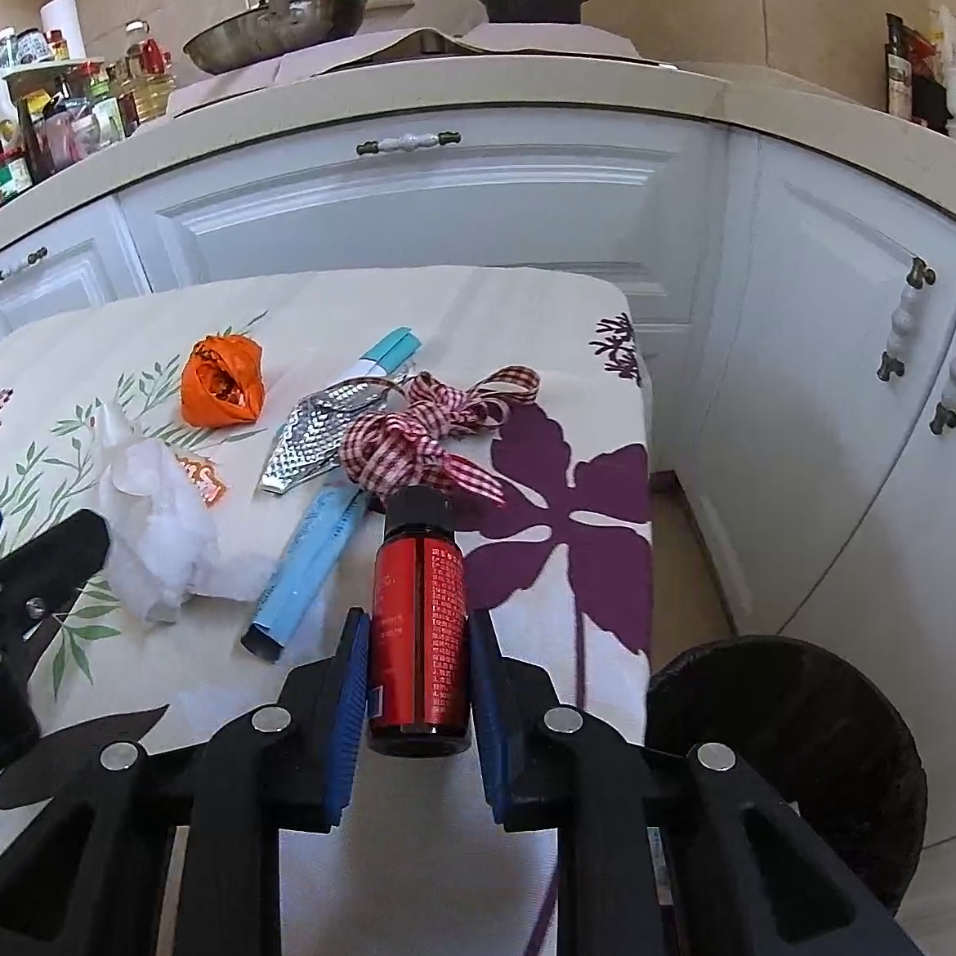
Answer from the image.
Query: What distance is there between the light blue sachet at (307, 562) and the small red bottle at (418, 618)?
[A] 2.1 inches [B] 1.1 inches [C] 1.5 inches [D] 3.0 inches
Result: [A] 2.1 inches
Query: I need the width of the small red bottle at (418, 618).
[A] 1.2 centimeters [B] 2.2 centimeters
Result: [B] 2.2 centimeters
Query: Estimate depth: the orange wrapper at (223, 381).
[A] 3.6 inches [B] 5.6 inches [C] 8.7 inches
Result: [C] 8.7 inches
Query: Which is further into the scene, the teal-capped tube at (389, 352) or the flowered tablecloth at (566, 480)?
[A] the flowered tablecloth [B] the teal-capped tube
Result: [B] the teal-capped tube
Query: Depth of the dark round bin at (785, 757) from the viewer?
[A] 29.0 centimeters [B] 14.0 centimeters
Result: [A] 29.0 centimeters
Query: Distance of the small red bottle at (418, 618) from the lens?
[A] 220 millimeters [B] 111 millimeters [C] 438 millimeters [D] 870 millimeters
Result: [B] 111 millimeters
